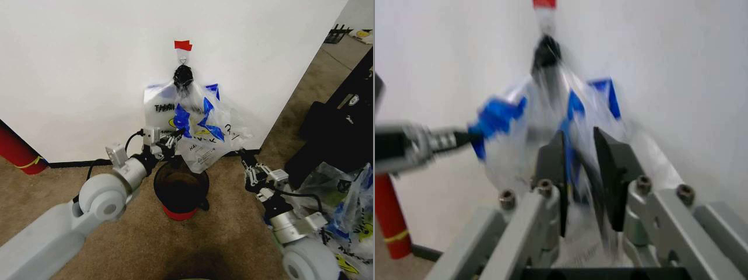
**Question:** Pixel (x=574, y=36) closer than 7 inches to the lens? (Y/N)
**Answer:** N

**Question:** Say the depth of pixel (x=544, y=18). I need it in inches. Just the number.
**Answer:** 17.3

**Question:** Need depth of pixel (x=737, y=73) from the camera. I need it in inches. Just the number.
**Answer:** 14.0

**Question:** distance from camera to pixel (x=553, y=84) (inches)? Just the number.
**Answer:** 16.6

